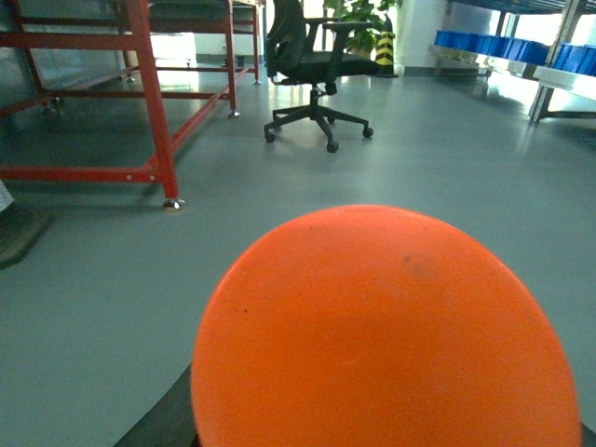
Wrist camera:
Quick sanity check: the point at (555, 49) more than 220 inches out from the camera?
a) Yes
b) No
b

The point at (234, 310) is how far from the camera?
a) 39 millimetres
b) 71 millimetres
b

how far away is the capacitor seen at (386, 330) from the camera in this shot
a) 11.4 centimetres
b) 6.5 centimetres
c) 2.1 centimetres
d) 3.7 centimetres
b

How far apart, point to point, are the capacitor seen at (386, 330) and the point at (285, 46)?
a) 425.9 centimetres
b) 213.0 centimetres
b

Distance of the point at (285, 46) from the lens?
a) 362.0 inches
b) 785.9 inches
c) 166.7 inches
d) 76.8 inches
d

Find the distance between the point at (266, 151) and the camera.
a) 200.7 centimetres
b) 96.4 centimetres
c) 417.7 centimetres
a

